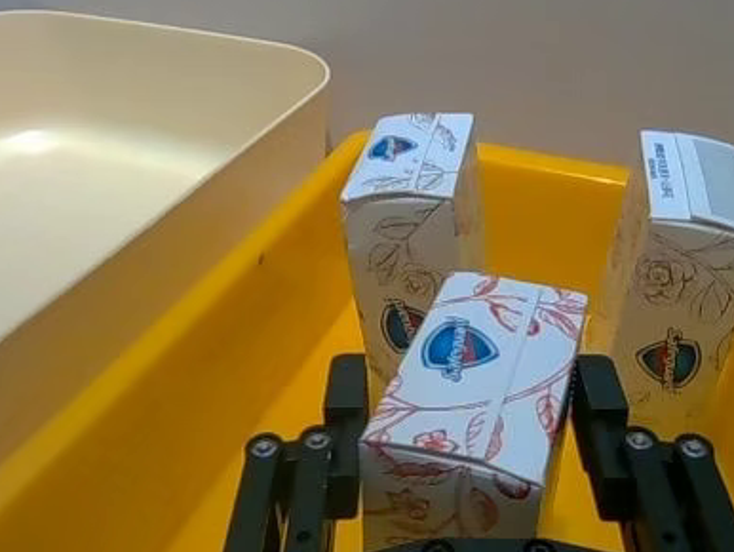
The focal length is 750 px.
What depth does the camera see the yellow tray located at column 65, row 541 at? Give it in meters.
Estimated at 0.192 m.
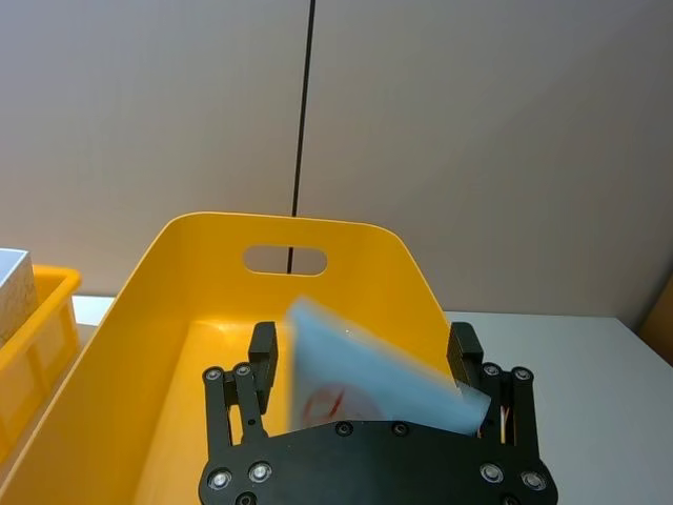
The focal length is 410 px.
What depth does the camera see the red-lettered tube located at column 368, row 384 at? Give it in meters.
Estimated at 0.140 m.
